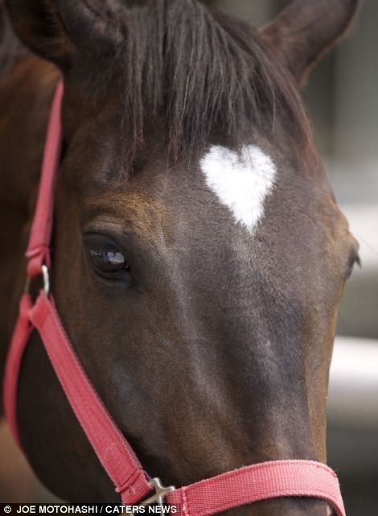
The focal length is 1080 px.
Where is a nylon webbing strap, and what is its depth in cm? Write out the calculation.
Position in the image: (89, 406)
Opposite edges: (36, 302), (139, 500)
Size in pixels = sqrt((139 - 36)^2 + (500 - 302)^2) = 223 px
True size ≈ 20.0 cm
Distance from the camera = focal length * true size / size in pixels = 1080 * 20.0 / 223 = 96.9 cm
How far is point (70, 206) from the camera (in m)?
1.02
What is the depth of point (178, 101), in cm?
96.2
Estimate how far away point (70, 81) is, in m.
1.05
